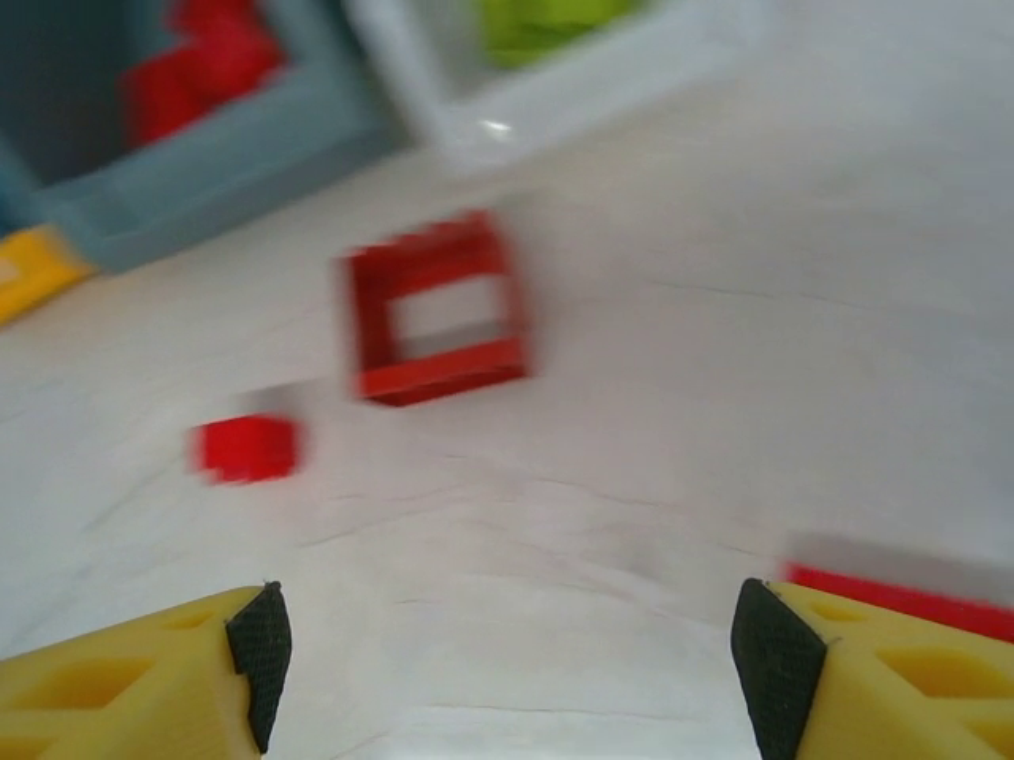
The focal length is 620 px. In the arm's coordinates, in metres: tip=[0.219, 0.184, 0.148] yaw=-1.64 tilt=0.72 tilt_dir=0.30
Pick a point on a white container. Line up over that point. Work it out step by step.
White container: at (487, 117)
Where the gripper would land: (627, 554)
Error right in the picture ≈ -0.035 m
Error up in the picture ≈ 0.152 m
Picture right, in the arm's axes = (cos(yaw), sin(yaw)) = (cos(-1.64), sin(-1.64)) = (-0.069, -0.998)
Picture up, in the arm's axes = (-sin(yaw), cos(yaw)) = (0.998, -0.069)
Move = error right × picture right + error up × picture up = -0.035 × (-0.069, -0.998) + 0.152 × (0.998, -0.069) = (0.154, 0.024) m
New position = tip + move = (0.219, 0.184) + (0.154, 0.024) = (0.373, 0.208) m
Length of the move = √(0.154² + 0.024²) = 0.156 m
Already lined up (within 0.02 m)? 0.156 ≥ 0.02, so no
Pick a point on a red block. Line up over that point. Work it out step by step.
Red block: at (449, 252)
Where the gripper would land: (627, 554)
Error right in the picture ≈ -0.062 m
Error up in the picture ≈ 0.117 m
Picture right, in the arm's axes = (cos(yaw), sin(yaw)) = (cos(-1.64), sin(-1.64)) = (-0.069, -0.998)
Picture up, in the arm's axes = (-sin(yaw), cos(yaw)) = (0.998, -0.069)
Move = error right × picture right + error up × picture up = -0.062 × (-0.069, -0.998) + 0.117 × (0.998, -0.069) = (0.121, 0.054) m
New position = tip + move = (0.219, 0.184) + (0.121, 0.054) = (0.340, 0.238) m
Length of the move = √(0.121² + 0.054²) = 0.133 m
Already lined up (within 0.02 m)? 0.133 ≥ 0.02, so no
